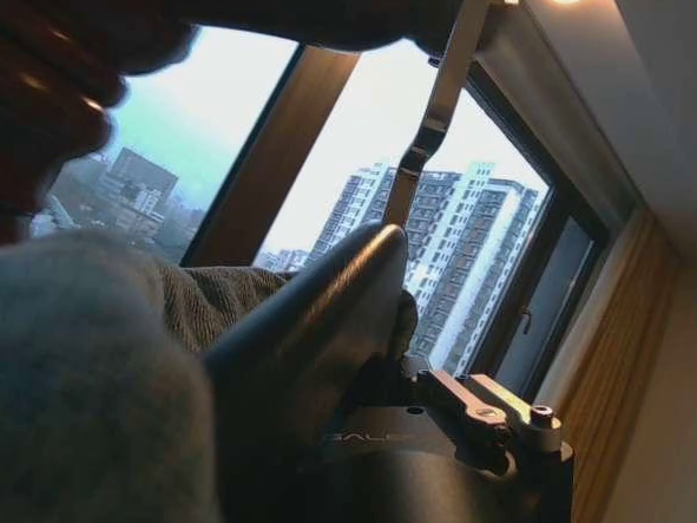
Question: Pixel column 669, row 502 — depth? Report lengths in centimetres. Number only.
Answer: 203.6

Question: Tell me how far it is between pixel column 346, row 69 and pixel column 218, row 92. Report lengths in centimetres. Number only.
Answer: 36.5

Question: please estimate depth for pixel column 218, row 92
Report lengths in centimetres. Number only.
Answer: 117.4

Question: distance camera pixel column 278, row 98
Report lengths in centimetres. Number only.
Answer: 122.9

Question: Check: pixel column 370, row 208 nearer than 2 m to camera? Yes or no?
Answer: yes

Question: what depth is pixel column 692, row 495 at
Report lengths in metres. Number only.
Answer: 1.996

